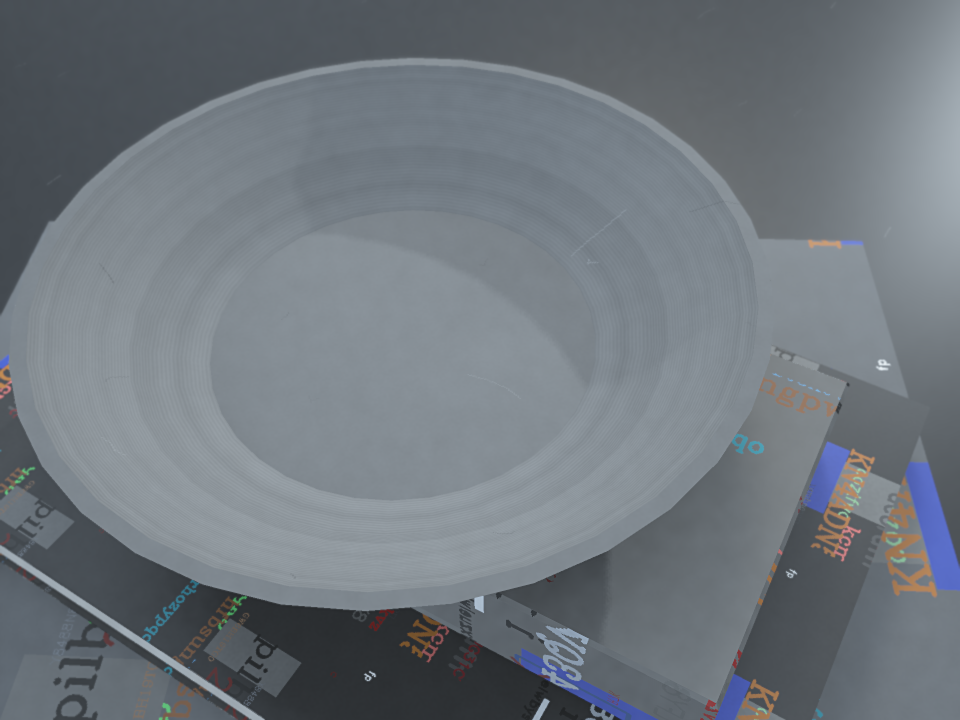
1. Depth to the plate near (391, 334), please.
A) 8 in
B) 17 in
A
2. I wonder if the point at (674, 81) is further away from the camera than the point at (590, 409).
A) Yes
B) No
A
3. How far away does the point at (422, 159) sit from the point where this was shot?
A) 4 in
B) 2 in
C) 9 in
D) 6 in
C
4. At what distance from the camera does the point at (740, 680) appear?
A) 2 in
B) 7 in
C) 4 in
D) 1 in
B
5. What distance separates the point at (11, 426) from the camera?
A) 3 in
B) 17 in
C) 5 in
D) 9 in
D
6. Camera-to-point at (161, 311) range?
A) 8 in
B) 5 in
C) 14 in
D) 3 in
A
